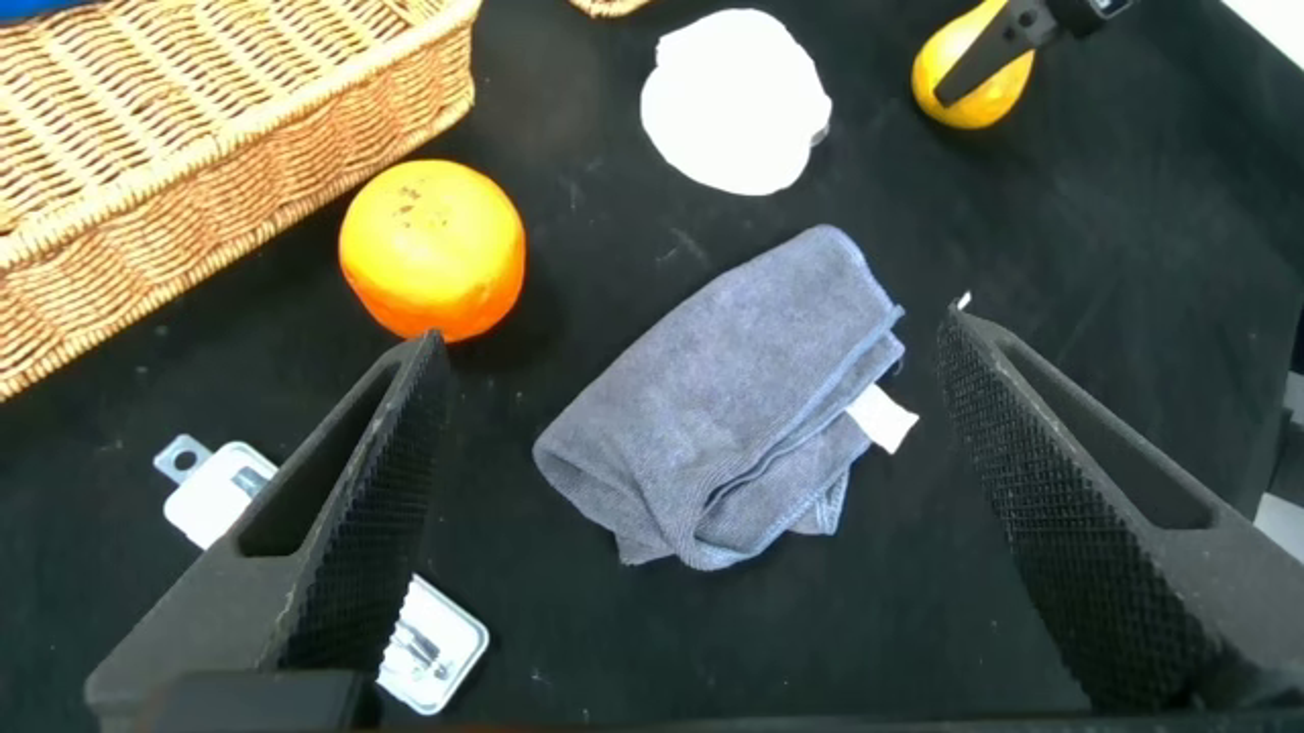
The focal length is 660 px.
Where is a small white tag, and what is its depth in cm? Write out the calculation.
Position in the image: (881, 416)
Edge pixels: (856, 400), (904, 435)
Apparent size = √((904 − 856)² + (435 − 400)²) = 59 px
Actual size ≈ 2.8 cm
Depth = focal length × actual size ÷ apparent size = 660 × 2.8 ÷ 59 = 31.3 cm
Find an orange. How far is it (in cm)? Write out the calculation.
Position in the image: (432, 233)
Edge pixels: (341, 251), (524, 251)
Apparent size = 524 − 341 = 183 px
Actual size ≈ 6.7 cm
Depth = focal length × actual size ÷ apparent size = 660 × 6.7 ÷ 183 = 24.2 cm
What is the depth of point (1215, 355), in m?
0.416
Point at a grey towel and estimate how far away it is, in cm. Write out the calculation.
Position in the image: (699, 448)
Edge pixels: (662, 318), (838, 519)
Apparent size = √((838 − 662)² + (519 − 318)²) = 267 px
Actual size ≈ 12.0 cm
Depth = focal length × actual size ÷ apparent size = 660 × 12.0 ÷ 267 = 29.7 cm
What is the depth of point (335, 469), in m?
0.089
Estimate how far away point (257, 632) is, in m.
0.066
